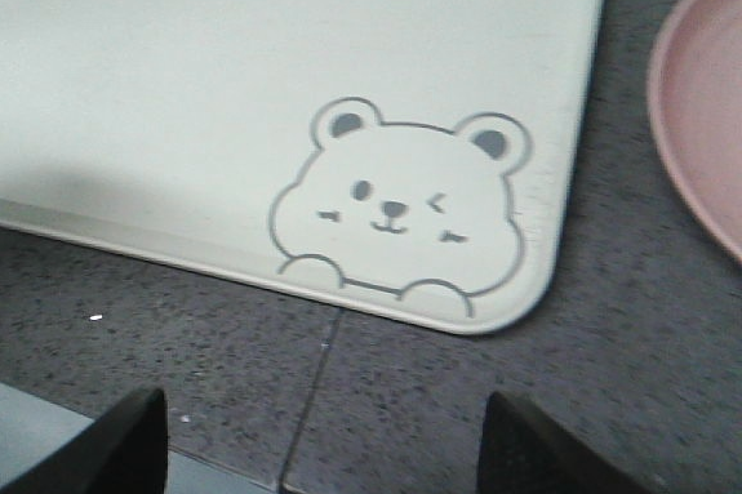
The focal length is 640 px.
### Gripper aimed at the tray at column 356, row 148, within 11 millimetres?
no

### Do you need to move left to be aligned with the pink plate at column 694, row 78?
no

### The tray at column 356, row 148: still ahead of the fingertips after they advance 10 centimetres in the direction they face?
yes

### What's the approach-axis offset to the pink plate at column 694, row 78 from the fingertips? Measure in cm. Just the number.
18.3

